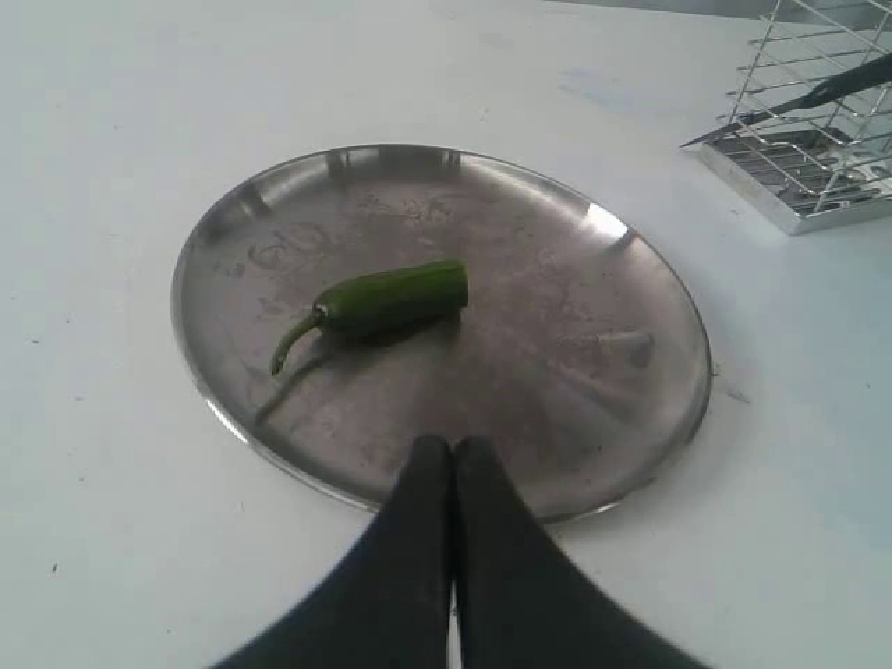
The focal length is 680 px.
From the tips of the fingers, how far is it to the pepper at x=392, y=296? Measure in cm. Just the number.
19.8
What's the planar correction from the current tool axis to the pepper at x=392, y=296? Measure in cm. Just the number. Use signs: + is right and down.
(-2.6, 3.5)
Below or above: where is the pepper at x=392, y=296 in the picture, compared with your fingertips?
above
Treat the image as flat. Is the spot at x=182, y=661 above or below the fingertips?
below
